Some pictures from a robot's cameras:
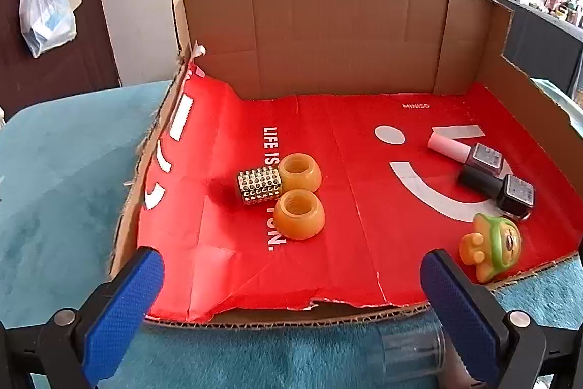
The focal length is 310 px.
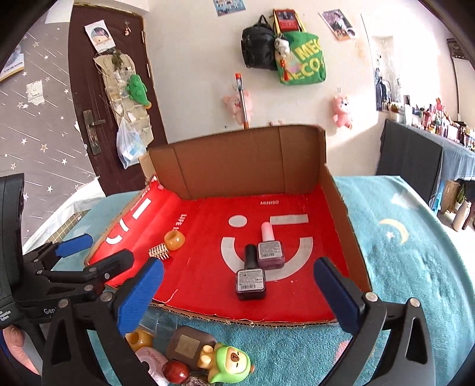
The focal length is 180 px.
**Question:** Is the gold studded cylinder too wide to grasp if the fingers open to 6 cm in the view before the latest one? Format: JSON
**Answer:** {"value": false}

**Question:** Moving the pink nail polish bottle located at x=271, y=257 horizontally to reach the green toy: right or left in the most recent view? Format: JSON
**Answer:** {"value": "left"}

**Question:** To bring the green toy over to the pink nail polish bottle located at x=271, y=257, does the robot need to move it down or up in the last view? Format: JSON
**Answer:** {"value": "down"}

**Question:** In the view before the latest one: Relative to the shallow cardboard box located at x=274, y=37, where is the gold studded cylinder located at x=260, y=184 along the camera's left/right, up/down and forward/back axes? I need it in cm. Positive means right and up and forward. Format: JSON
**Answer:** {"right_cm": -0.5, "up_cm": -14.5, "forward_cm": -8.1}

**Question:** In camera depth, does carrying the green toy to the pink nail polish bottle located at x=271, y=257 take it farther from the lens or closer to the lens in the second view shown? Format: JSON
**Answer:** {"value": "closer"}

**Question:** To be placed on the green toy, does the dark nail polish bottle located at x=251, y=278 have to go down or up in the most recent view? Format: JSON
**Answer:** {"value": "up"}

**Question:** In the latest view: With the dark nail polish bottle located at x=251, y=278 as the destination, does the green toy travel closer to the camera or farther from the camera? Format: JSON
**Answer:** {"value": "closer"}

